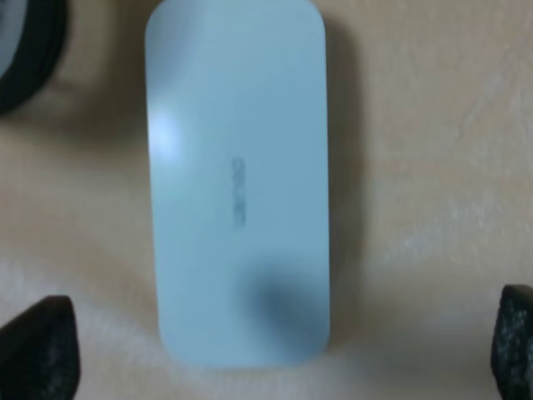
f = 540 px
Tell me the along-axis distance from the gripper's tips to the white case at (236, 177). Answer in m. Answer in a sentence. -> Looking down the gripper's axis, the fingertips are behind the white case at (236, 177) by 0.072 meters.
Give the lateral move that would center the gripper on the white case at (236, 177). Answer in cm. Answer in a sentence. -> Relative to the jaws, the side-to-side position of the white case at (236, 177) is 1.4 centimeters to the left.
